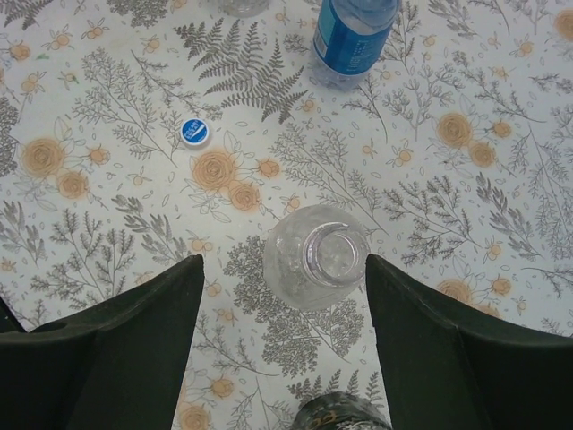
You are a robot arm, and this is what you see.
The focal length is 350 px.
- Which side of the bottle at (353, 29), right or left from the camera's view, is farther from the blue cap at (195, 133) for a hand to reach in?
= right
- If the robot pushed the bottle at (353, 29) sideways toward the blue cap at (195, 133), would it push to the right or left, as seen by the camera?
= left
